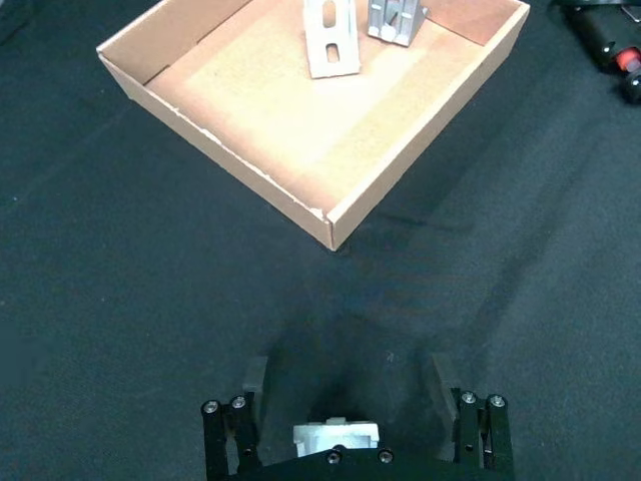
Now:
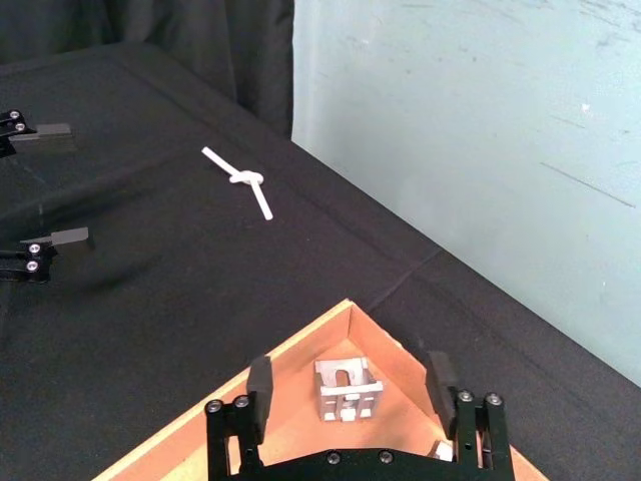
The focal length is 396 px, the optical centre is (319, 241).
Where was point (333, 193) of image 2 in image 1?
out of view
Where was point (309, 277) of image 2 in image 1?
out of view
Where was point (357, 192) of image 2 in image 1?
out of view
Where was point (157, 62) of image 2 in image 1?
out of view
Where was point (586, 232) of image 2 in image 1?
out of view
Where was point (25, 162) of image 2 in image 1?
out of view
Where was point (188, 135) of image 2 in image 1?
out of view
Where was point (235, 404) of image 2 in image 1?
on the gripper
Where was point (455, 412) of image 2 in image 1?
on the gripper
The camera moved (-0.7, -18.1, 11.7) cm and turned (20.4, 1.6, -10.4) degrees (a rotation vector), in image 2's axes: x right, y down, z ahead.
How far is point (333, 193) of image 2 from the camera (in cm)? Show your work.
Match in image 1: out of view, so can't triangulate
Depth: about 40.0 cm
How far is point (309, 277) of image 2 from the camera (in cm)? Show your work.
Match in image 1: out of view, so can't triangulate
Depth: about 32.7 cm
